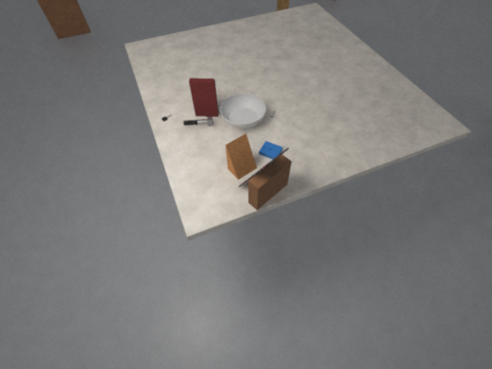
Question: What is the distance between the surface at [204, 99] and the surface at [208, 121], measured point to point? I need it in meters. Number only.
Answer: 0.078

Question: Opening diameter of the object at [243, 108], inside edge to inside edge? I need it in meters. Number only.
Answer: 0.167

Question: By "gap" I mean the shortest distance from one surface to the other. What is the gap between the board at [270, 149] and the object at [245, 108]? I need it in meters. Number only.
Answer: 0.075

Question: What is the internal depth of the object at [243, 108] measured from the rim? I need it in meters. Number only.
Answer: 0.045

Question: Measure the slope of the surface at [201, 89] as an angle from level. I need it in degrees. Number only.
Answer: 90

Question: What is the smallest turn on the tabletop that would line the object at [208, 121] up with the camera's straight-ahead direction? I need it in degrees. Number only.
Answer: 87

